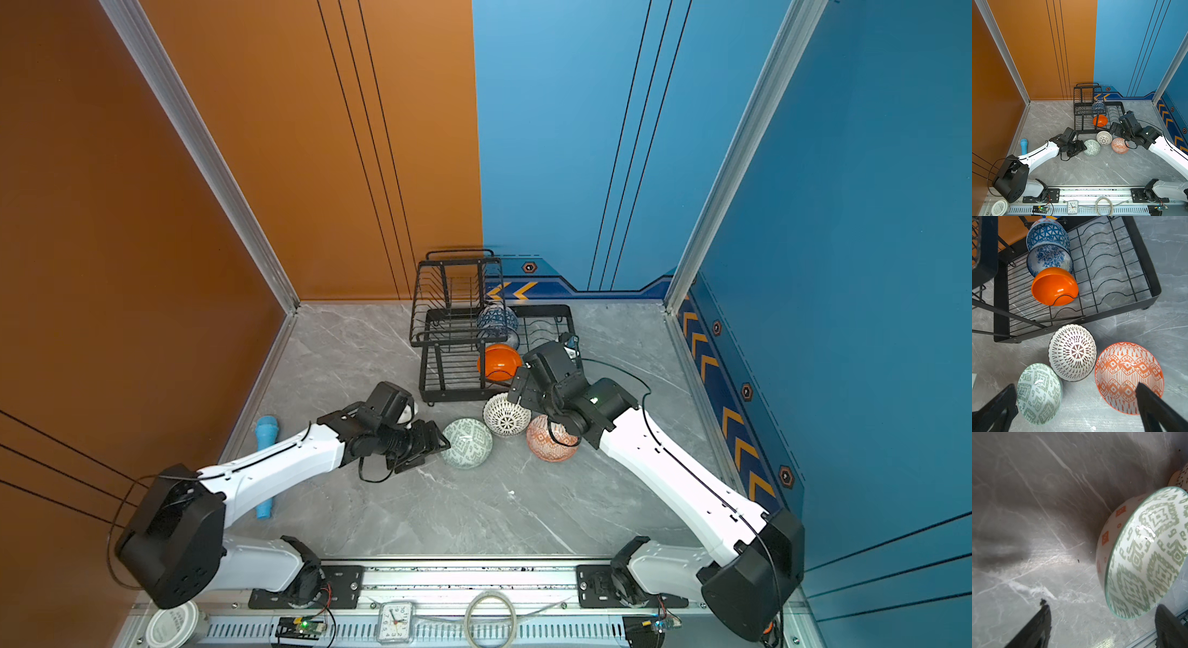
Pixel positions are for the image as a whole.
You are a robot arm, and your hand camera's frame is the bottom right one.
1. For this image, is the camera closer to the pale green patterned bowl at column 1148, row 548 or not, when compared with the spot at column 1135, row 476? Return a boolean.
False
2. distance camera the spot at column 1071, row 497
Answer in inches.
The depth is 5.0 inches.
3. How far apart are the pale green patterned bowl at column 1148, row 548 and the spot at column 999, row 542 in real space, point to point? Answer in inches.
6.1 inches
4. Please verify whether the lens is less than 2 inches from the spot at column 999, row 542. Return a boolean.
False
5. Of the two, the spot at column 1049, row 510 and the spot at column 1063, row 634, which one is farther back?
Probably the spot at column 1063, row 634.
